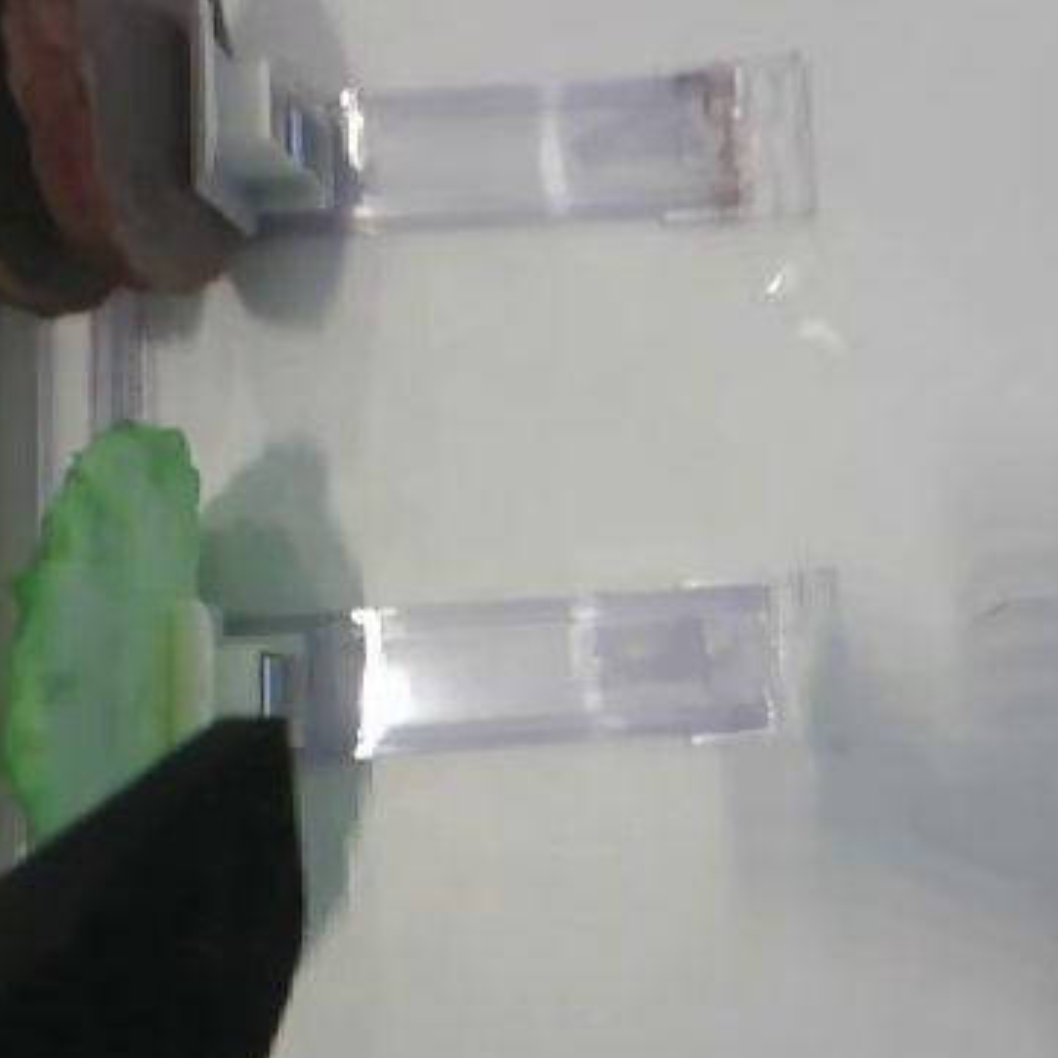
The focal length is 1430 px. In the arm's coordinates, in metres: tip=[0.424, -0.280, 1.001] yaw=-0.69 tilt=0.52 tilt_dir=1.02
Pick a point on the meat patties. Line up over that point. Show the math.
Meat patties: pixel (33, 77)
Where the gripper would land: (761, 744)
Error right in the picture ≈ -0.131 m
Error up in the picture ≈ 0.123 m
Picture right, in the arm's axes = (cos(yaw), sin(yaw)) = (cos(-0.69), sin(-0.69)) = (0.771, -0.637)
Picture up, in the arm's axes = (-sin(yaw), cos(yaw)) = (0.637, 0.771)
Move = error right × picture right + error up × picture up = -0.131 × (0.771, -0.637) + 0.123 × (0.637, 0.771) = (-0.023, 0.178) m
Target = tip + move = (0.424, -0.280) + (-0.023, 0.178) = (0.401, -0.102) m
Distance to move = √((-0.023)² + 0.178²) = 0.179 m
Already lined up (within 0.02 m)? 0.179 ≥ 0.02, so no
